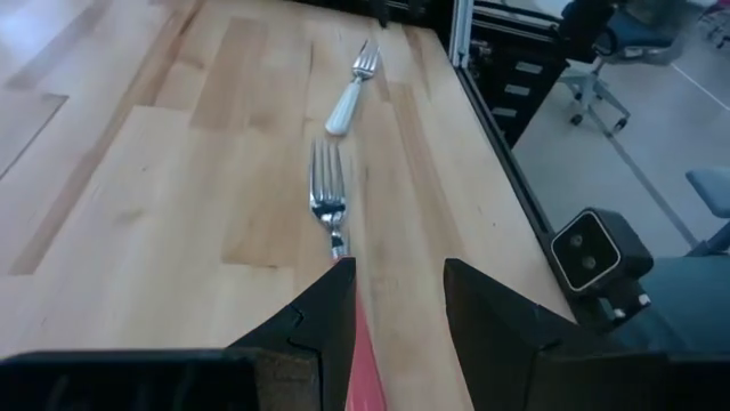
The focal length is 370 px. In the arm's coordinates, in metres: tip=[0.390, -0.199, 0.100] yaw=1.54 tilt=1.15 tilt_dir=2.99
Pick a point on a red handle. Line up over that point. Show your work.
Red handle: at (363, 360)
Spot straight below the gripper: (334, 393)
Gap right in the image ≈ 0.014 m
Gap up in the image ≈ 0.015 m
Image right, in the arm's axes = (cos(yaw), sin(yaw)) = (cos(1.54), sin(1.54)) = (0.031, 1.000)
Image up, in the arm's axes = (-sin(yaw), cos(yaw)) = (-1.000, 0.031)
Move = gap right × image right + gap up × image up = 0.014 × (0.031, 1.000) + 0.015 × (-1.000, 0.031) = (-0.015, 0.014) m
New position = tip + move = (0.390, -0.199) + (-0.015, 0.014) = (0.375, -0.185) m
Length of the move = √((-0.015)² + 0.014²) = 0.021 m
Lined up before the move (within 0.02 m)? 0.021 ≥ 0.02, so no
